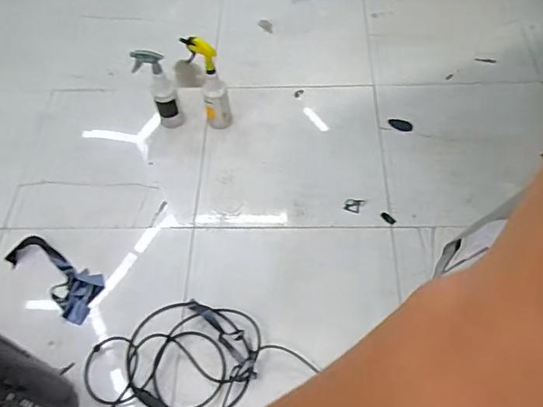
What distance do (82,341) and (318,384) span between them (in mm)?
1549

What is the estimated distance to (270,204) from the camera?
63.79 inches

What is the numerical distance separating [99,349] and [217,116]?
83.5 cm

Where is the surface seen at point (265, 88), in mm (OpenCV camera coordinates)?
(-23, -419, 1825)

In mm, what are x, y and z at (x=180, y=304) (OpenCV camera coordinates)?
(-263, 291, 1446)

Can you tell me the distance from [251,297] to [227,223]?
0.795ft

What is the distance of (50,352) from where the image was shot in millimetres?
1464

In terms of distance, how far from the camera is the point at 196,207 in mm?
1607

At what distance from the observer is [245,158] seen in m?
1.782

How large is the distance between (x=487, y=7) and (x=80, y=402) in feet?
6.821

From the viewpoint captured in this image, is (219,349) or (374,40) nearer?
(219,349)

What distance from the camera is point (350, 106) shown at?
188.0cm

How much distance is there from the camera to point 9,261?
159.9 centimetres

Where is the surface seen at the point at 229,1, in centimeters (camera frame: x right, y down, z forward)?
(-17.2, -82.8, 205.0)

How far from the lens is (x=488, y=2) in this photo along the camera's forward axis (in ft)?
6.874

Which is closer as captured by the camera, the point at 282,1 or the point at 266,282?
the point at 266,282

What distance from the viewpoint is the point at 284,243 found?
157.8 cm

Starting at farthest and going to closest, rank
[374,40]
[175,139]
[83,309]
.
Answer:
1. [374,40]
2. [175,139]
3. [83,309]

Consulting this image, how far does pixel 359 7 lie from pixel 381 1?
0.132 meters

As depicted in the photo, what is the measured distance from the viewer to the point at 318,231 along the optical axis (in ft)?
5.217

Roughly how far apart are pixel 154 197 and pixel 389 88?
96.1 centimetres

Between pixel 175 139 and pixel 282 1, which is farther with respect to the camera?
pixel 282 1

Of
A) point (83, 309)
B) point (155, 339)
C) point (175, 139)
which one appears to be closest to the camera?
point (155, 339)
